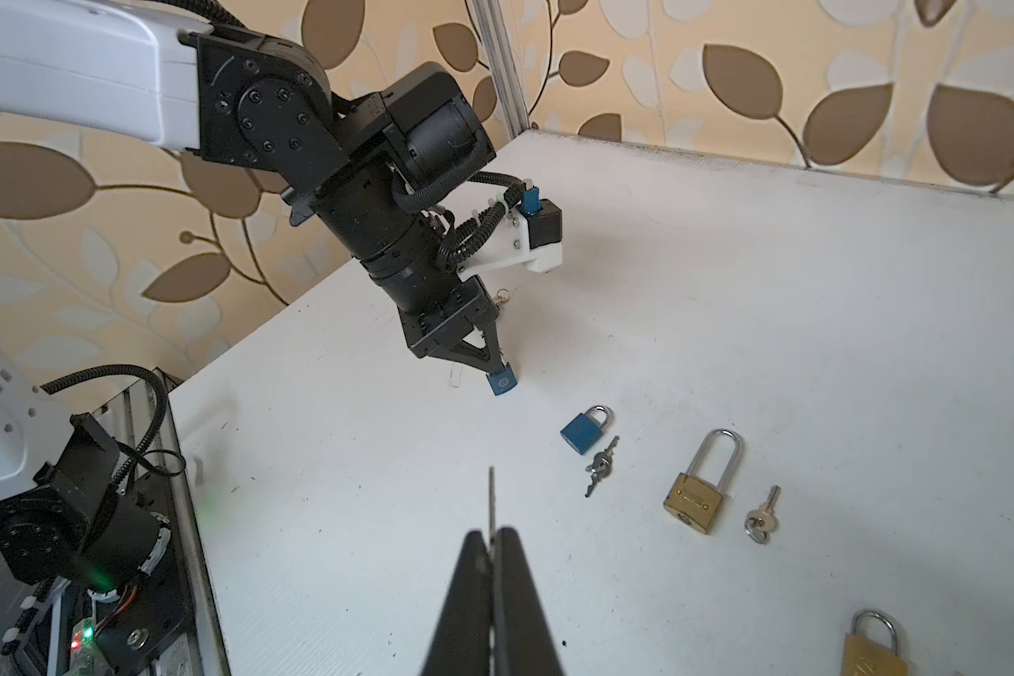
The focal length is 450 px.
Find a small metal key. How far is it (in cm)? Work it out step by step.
Location: (762, 521)
Endpoints: (751, 537), (778, 495)
Size in pixels = √((778 − 751)² + (537 − 495)²) = 50 px
Physical size ≈ 3.3 cm
Distance from the camera = focal length × physical size ÷ size in pixels = 450 × 3.3 ÷ 50 = 29.7 cm
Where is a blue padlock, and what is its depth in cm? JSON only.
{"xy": [582, 431], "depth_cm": 36.8}
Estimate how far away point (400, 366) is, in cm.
50.5
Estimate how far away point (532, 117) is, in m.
0.889
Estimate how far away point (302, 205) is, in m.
0.280
